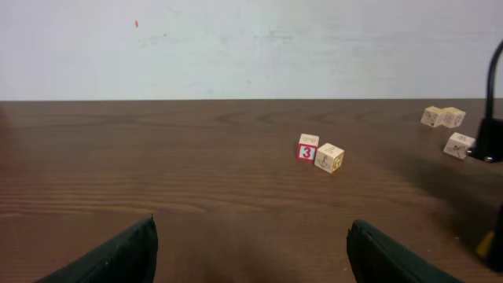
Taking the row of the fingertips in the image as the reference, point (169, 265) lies below it.
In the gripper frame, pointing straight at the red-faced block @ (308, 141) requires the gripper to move down.
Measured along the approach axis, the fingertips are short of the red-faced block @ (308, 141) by 11.4 in.
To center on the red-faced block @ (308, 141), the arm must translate right.
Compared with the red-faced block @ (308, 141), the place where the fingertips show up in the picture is lower.
